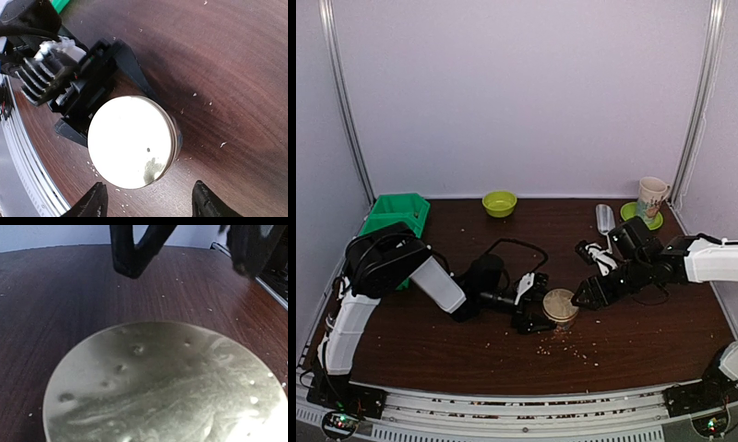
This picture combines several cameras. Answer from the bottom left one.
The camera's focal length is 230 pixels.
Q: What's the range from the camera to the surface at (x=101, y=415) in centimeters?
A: 6.1 centimetres
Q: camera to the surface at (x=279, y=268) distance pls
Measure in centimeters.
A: 34.6 centimetres
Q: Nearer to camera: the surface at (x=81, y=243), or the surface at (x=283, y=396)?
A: the surface at (x=283, y=396)
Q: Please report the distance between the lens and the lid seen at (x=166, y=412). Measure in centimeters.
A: 6.3 centimetres
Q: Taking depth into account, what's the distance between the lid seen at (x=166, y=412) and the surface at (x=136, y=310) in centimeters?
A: 18.2 centimetres
